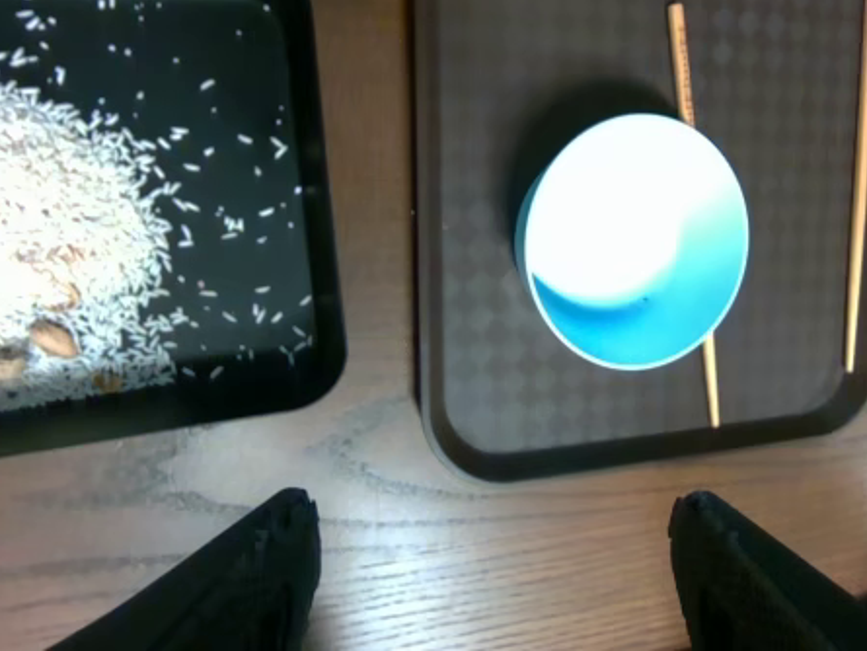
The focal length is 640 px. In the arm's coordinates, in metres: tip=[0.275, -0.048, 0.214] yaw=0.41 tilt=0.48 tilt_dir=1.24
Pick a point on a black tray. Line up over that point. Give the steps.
Black tray: at (542, 45)
Where the gripper would land: (346, 333)
Gap right in the image ≈ 0.103 m
Gap up in the image ≈ 0.139 m
Image right, in the arm's axes = (cos(yaw), sin(yaw)) = (cos(0.41), sin(0.41)) = (0.917, 0.399)
Image up, in the arm's axes = (-sin(yaw), cos(yaw)) = (-0.399, 0.917)
Move = gap right · image right + gap up · image up = 0.103 · (0.917, 0.399) + 0.139 · (-0.399, 0.917) = (0.039, 0.169) m
Target = tip + move = (0.275, -0.048) + (0.039, 0.169) = (0.314, 0.121) m
Length of the move = √(0.039² + 0.169²) = 0.173 m
Already lined up (within 0.02 m)? 0.173 ≥ 0.02, so no
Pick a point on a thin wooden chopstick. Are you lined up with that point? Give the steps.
Thin wooden chopstick: at (677, 24)
Where the gripper would land: (346, 333)
Gap right in the image ≈ 0.181 m
Gap up in the image ≈ 0.157 m
Image right, in the arm's axes = (cos(yaw), sin(yaw)) = (cos(0.41), sin(0.41)) = (0.917, 0.399)
Image up, in the arm's axes = (-sin(yaw), cos(yaw)) = (-0.399, 0.917)
Move = gap right · image right + gap up · image up = 0.181 · (0.917, 0.399) + 0.157 · (-0.399, 0.917) = (0.103, 0.216) m
Target = tip + move = (0.275, -0.048) + (0.103, 0.216) = (0.378, 0.168) m
Length of the move = √(0.103² + 0.216²) = 0.239 m
Lined up (within 0.02 m)? 0.239 ≥ 0.02, so no
